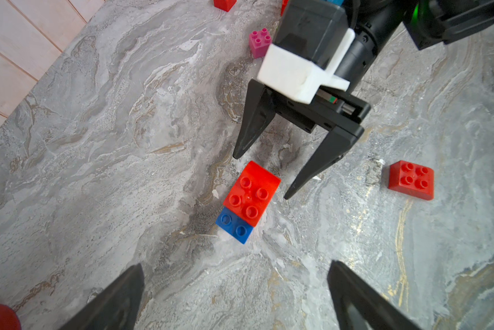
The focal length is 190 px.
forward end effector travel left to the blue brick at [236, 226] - 2.4 in
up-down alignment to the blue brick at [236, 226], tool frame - down 1.3 in
